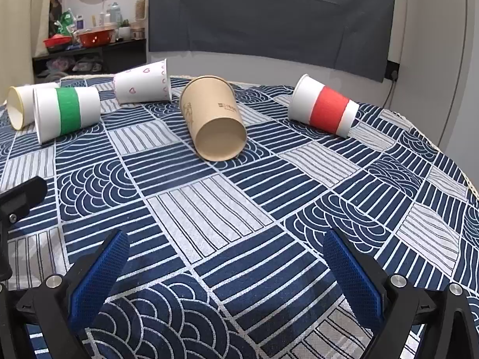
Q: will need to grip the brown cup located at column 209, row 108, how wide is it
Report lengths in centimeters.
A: Around 5.1 centimeters across.
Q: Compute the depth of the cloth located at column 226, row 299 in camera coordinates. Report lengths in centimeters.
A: Somewhere near 11.8 centimeters.
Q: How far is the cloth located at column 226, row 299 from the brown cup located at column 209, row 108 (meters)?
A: Around 0.164 meters, point to point.
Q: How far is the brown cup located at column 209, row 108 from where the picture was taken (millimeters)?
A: Somewhere near 221 millimeters.
